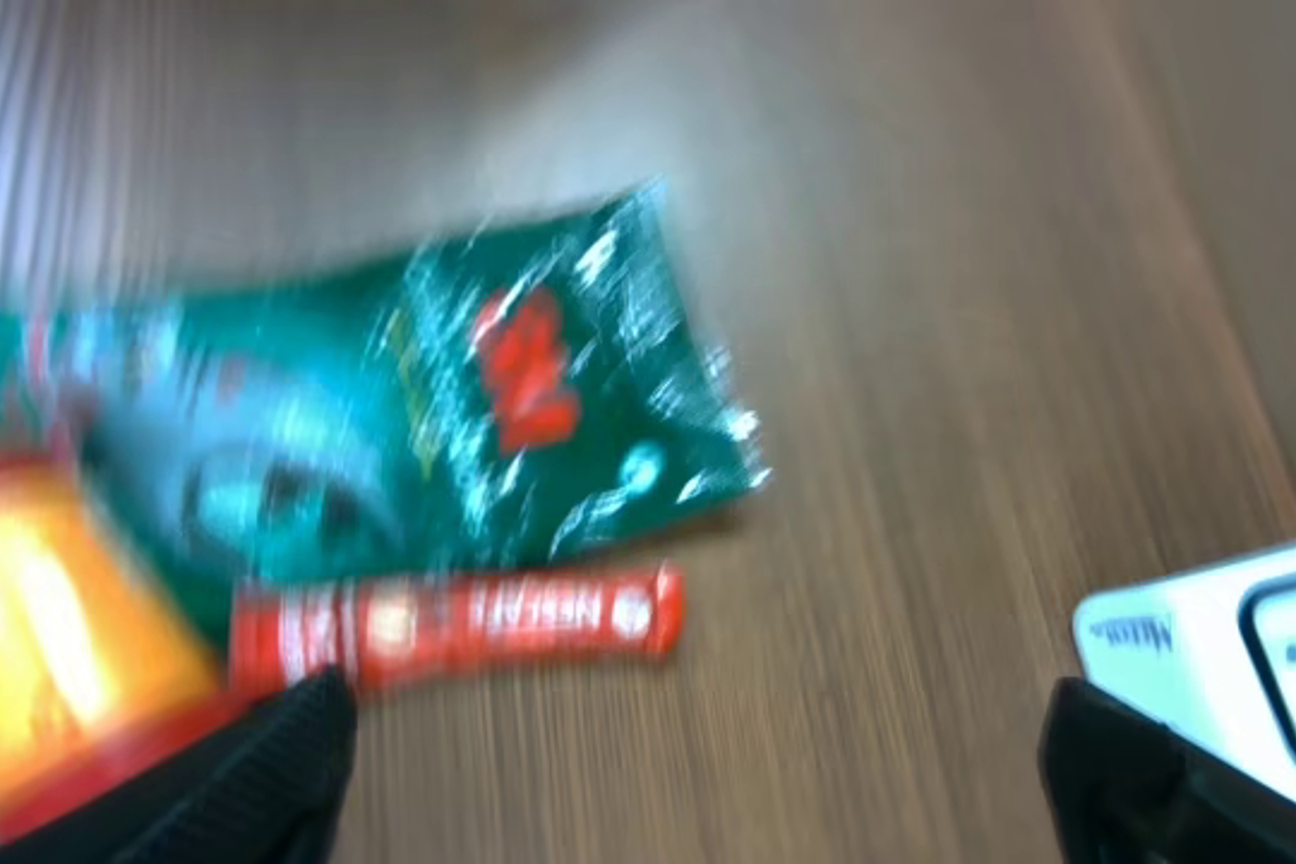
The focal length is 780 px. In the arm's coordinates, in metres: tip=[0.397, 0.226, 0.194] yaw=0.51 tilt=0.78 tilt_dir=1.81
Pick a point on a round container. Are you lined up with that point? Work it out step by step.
Round container: at (78, 680)
Going straight down, the gripper lands at: (553, 693)
Offset right in the image ≈ -0.130 m
Offset up in the image ≈ 0.003 m
Image right, in the arm's axes = (cos(yaw), sin(yaw)) = (cos(0.51), sin(0.51)) = (0.873, 0.488)
Image up, in the arm's axes = (-sin(yaw), cos(yaw)) = (-0.488, 0.873)
Move = offset right × image right + offset up × image up = -0.130 × (0.873, 0.488) + 0.003 × (-0.488, 0.873) = (-0.115, -0.061) m
Target = tip + move = (0.397, 0.226) + (-0.115, -0.061) = (0.282, 0.165) m
Distance to move = √((-0.115)² + (-0.061)²) = 0.130 m
Lined up (within 0.02 m)? 0.130 ≥ 0.02, so no
